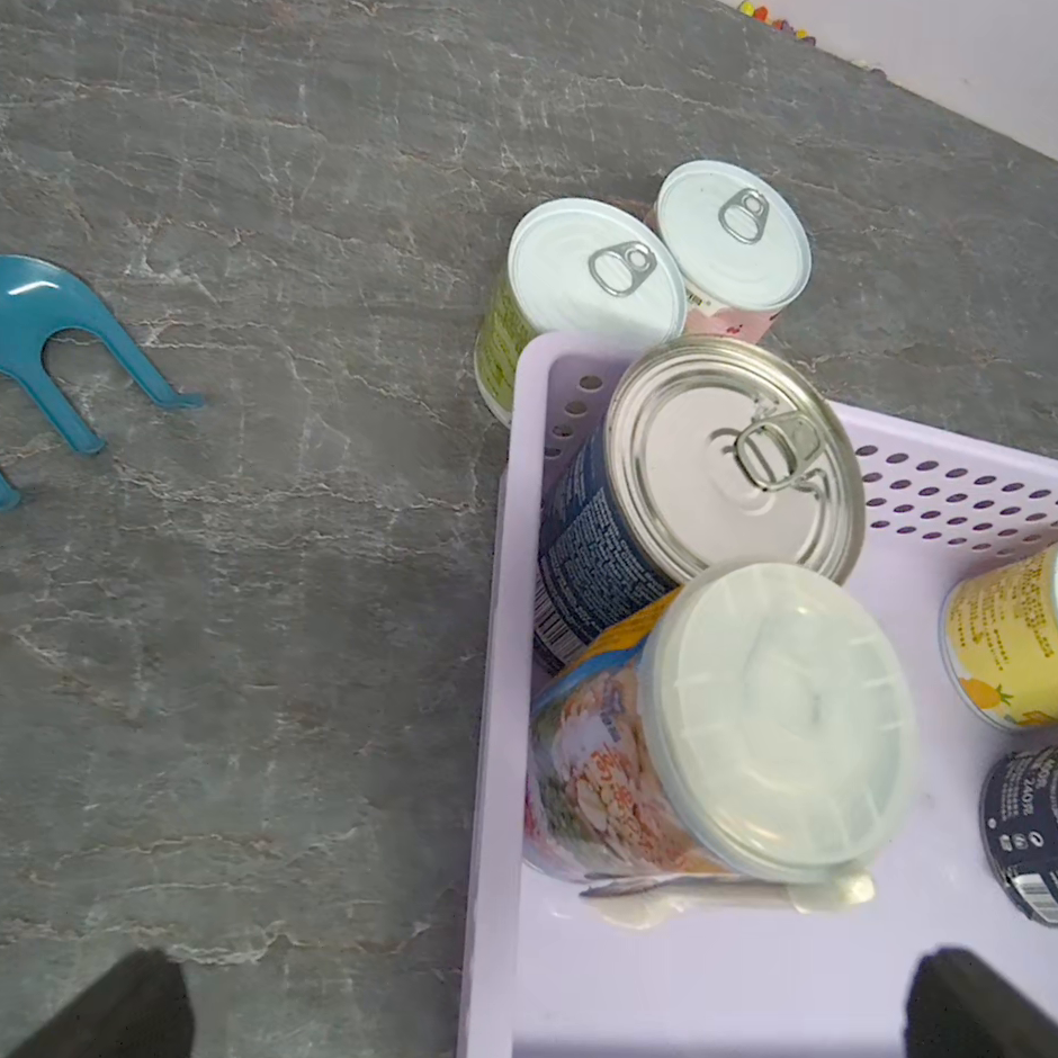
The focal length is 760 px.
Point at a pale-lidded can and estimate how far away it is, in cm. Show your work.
Pixel: (589, 276)
Edges: (477, 338), (662, 243)
Apparent span = √((662 − 477)² + (338 − 243)²) = 208 px
Physical span ≈ 8.5 cm
Depth = focal length × physical span ÷ apparent span = 760 × 8.5 ÷ 208 = 31.1 cm
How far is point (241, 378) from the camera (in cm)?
30.6
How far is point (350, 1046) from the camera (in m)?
0.242
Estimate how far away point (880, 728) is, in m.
0.168
